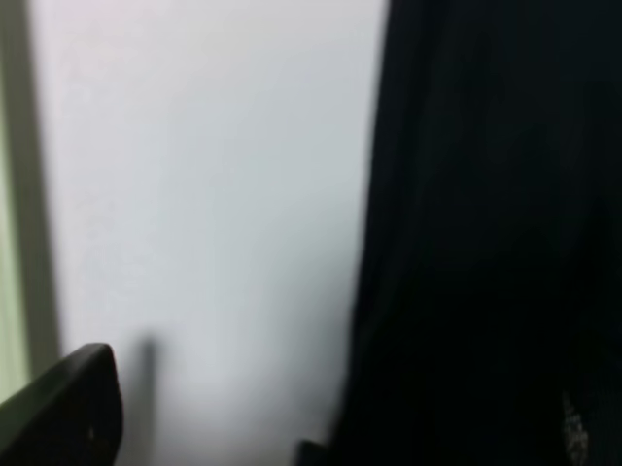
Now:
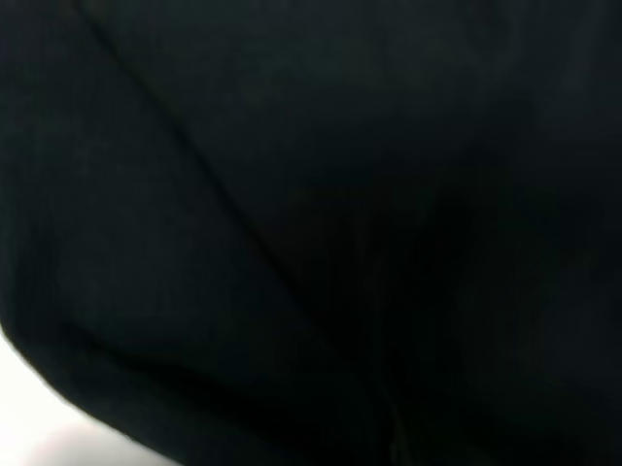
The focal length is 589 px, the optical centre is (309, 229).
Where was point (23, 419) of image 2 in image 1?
out of view
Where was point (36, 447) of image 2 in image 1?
out of view
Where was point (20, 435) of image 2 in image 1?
out of view
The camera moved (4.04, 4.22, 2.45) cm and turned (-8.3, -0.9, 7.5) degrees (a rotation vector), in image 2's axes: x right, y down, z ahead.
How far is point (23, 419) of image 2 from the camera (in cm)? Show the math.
Same point in image 1: out of view, so can't triangulate
Depth ≈ 13.1 cm
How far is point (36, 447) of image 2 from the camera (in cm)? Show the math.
Same point in image 1: out of view, so can't triangulate
Depth ≈ 13.2 cm
